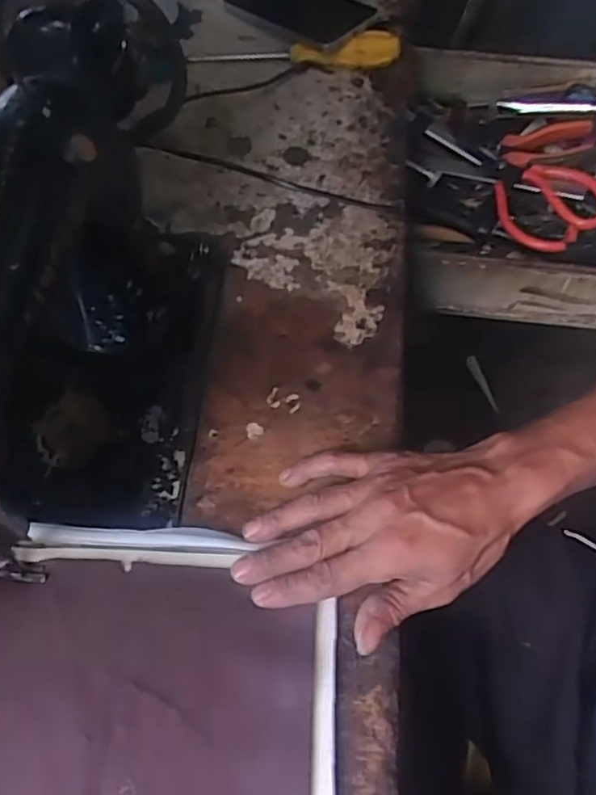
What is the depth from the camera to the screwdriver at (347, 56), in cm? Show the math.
Edges: (188, 57), (399, 56)
Real size across the line of sight ≈ 21.4 cm
Size in the image = √((399 − 188)² + (57 − 56)²) = 211 px
Focal length ≈ 640 px
Depth = focal length × real size ÷ size in the image = 640 × 21.4 ÷ 211 = 64.9 cm
